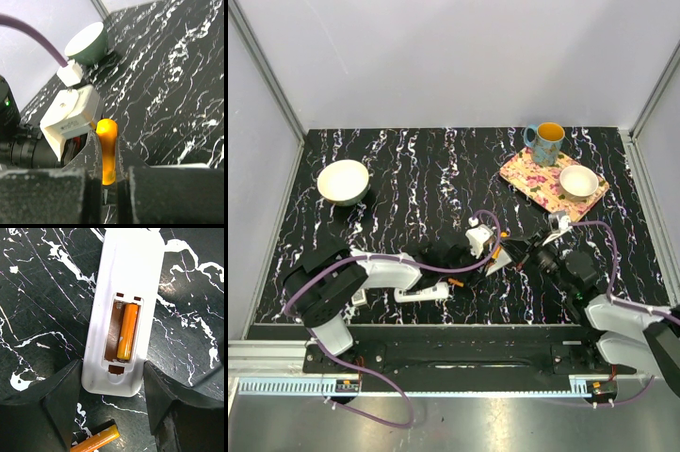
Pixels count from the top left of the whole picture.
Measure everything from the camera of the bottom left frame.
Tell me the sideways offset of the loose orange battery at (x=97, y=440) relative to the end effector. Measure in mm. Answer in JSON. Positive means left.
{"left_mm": 12}
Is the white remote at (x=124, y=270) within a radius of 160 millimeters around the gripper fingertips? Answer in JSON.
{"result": true}
